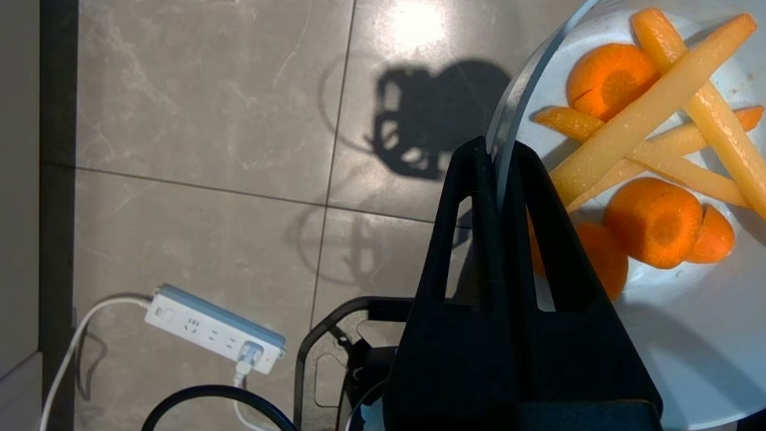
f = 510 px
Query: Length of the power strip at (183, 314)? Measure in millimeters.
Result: ~213 millimeters.
